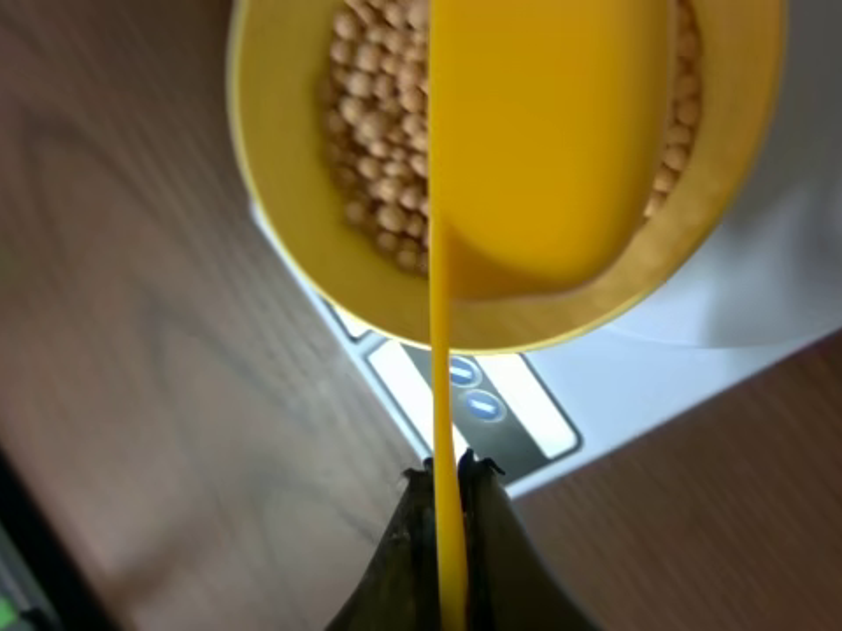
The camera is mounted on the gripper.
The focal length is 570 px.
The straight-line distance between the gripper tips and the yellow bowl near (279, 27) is 0.124 meters.
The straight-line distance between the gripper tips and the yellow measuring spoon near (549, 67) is 0.077 meters.
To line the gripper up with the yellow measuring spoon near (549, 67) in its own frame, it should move 0.018 meters right and 0.069 meters up.
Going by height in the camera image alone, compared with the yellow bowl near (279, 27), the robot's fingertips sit lower.
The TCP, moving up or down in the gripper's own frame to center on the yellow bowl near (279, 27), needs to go 0.078 meters up.
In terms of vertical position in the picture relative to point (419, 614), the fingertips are further up.
